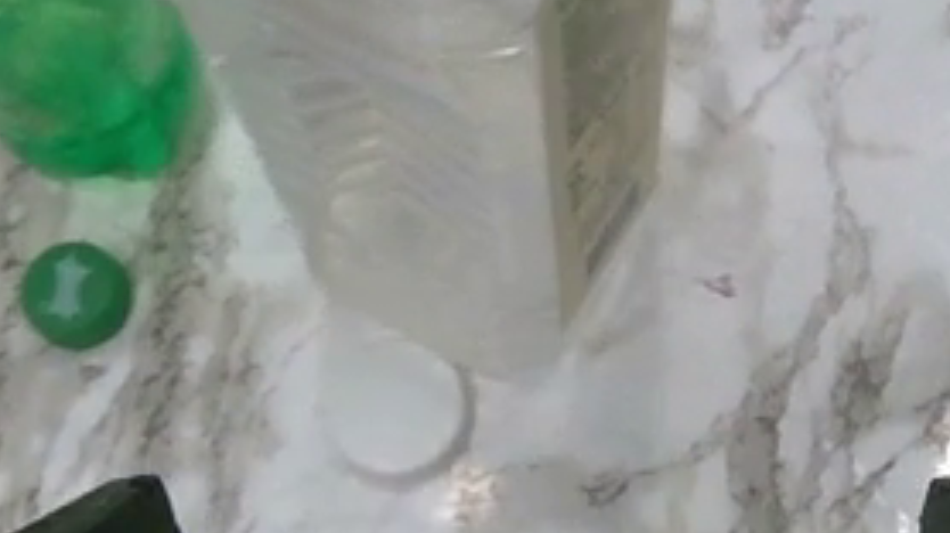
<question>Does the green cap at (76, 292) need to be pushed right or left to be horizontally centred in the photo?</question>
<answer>right</answer>
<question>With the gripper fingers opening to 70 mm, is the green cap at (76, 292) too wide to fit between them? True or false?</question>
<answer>false</answer>
